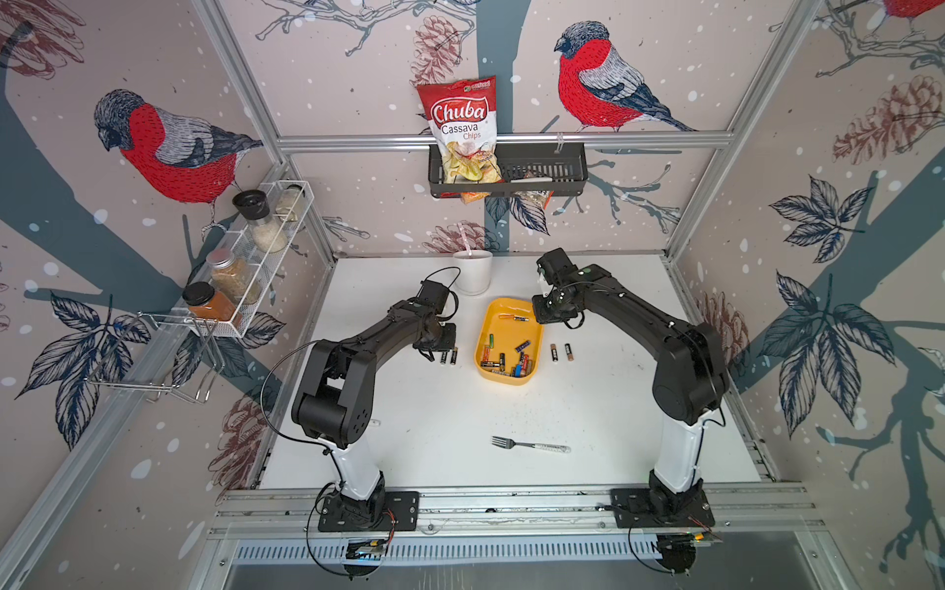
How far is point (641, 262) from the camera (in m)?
1.216
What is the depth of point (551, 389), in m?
0.924
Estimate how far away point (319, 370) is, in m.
0.500
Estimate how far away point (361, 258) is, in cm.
126.0
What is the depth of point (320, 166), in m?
1.028
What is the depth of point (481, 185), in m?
0.888
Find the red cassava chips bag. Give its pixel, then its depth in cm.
(467, 139), 86.0 cm
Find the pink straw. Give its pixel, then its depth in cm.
(466, 243), 110.0 cm
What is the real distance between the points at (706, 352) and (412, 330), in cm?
48.1
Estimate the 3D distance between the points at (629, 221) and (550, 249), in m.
0.280
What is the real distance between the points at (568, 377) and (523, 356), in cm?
12.8
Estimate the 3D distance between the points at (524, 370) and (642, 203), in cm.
67.2
